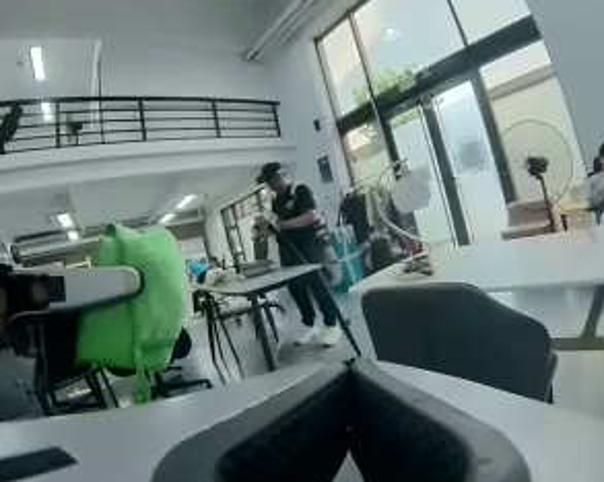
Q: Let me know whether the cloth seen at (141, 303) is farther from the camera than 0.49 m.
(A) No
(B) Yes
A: (A)
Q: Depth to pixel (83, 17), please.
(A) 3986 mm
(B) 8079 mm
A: (A)
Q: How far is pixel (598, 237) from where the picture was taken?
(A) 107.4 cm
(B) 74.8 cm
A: (B)
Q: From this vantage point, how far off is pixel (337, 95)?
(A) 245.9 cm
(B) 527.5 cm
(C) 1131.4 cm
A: (B)
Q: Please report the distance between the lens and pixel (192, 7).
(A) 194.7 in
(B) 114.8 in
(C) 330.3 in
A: (A)
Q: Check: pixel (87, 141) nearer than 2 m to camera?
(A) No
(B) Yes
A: (A)
